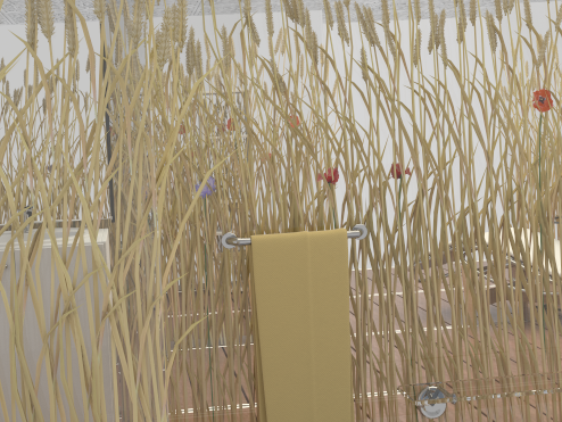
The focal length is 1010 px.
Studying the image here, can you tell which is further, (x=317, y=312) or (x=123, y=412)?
(x=317, y=312)

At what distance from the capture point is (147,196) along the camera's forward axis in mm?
1712

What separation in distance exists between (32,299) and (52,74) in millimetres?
379

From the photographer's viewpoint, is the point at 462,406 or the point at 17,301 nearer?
the point at 17,301

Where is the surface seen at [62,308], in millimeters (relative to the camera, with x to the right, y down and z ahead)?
(-369, 164, 1703)

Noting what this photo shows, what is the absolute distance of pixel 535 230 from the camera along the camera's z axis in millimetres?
3144

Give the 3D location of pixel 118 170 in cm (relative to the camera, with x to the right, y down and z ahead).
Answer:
(-27, -7, 170)

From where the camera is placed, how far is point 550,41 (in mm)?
3109

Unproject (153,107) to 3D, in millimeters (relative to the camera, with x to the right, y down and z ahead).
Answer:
(-376, -304, 2938)

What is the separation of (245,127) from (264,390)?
30.2 inches

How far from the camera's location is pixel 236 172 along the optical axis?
2.99m

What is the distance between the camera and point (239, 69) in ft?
9.74

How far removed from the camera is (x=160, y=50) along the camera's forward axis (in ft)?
5.72

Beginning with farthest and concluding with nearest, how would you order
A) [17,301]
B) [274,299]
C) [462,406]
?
[462,406] > [274,299] > [17,301]

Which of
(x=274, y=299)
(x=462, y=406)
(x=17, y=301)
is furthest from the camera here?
(x=462, y=406)

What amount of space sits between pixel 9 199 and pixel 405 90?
164 cm

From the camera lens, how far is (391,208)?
307 cm

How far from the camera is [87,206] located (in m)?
1.70

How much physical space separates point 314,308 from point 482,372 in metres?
0.59

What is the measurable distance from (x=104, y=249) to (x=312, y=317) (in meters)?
1.34

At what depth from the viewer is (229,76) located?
2966 mm

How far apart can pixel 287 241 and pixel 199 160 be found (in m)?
0.35

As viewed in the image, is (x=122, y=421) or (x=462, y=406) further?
(x=462, y=406)
